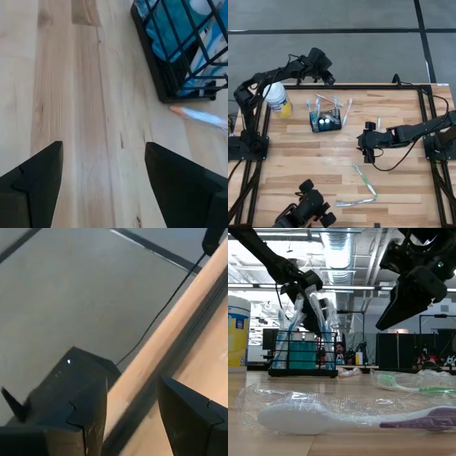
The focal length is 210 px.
1. Tell me which way, left or right, the TCP should go for the orange wrapped toothbrush near (224, 123).
[a] left
[b] right
b
2. Along the gripper's forward direction, how far do the fingertips have left to the orange wrapped toothbrush near (224, 123)?
[a] 5.4 inches
[b] 2.7 inches
a
